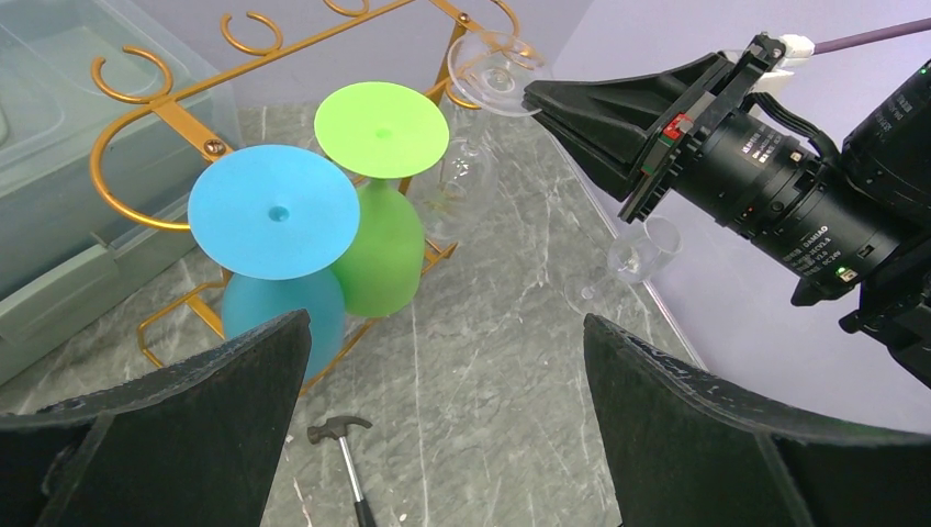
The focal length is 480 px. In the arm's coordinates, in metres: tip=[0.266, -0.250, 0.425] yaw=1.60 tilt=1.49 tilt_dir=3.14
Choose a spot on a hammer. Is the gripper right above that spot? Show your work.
Hammer: pixel (334, 428)
Where the gripper would land: (296, 497)
Gap right in the image ≈ 0.024 m
Gap up in the image ≈ 0.065 m
Image right, in the arm's axes = (cos(yaw), sin(yaw)) = (cos(1.60), sin(1.60)) = (-0.029, 1.000)
Image up, in the arm's axes = (-sin(yaw), cos(yaw)) = (-1.000, -0.029)
Move = gap right * image right + gap up * image up = 0.024 * (-0.029, 1.000) + 0.065 * (-1.000, -0.029) = (-0.066, 0.022) m
Goal = tip + move = (0.266, -0.250) + (-0.066, 0.022) = (0.200, -0.228) m
Distance to move = sqrt((-0.066)^2 + 0.022^2) = 0.070 m
Lined up (within 0.02 m)? 0.070 >= 0.02, so no
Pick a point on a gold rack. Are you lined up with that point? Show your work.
Gold rack: pixel (156, 103)
Where the gripper would land: (296, 497)
Gap right in the image ≈ -0.132 m
Gap up in the image ≈ 0.129 m
Image right, in the arm's axes = (cos(yaw), sin(yaw)) = (cos(1.60), sin(1.60)) = (-0.029, 1.000)
Image up, in the arm's axes = (-sin(yaw), cos(yaw)) = (-1.000, -0.029)
Move = gap right * image right + gap up * image up = -0.132 * (-0.029, 1.000) + 0.129 * (-1.000, -0.029) = (-0.125, -0.136) m
Goal = tip + move = (0.266, -0.250) + (-0.125, -0.136) = (0.141, -0.386) m
Distance to move = sqrt((-0.125)^2 + (-0.136)^2) = 0.185 m
Lined up (within 0.02 m)? 0.185 >= 0.02, so no
